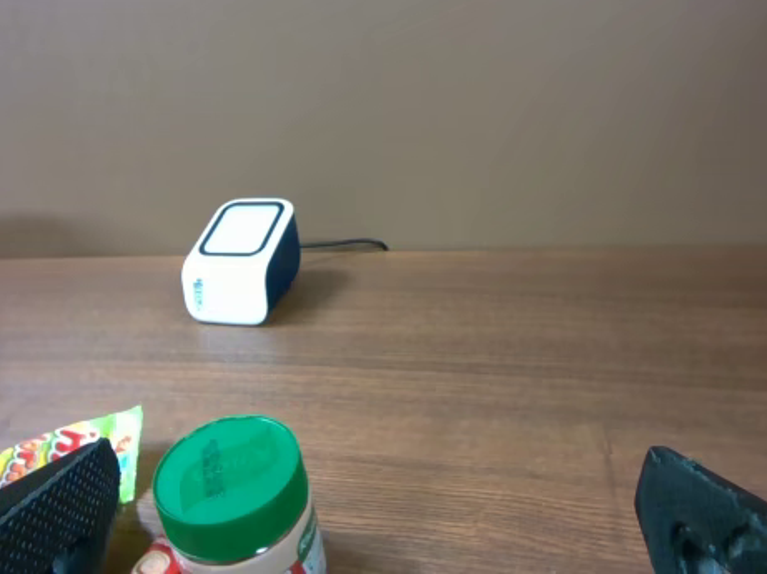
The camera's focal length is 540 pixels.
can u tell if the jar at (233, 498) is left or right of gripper Left!
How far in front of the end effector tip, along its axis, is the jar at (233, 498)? About 3.5 inches.
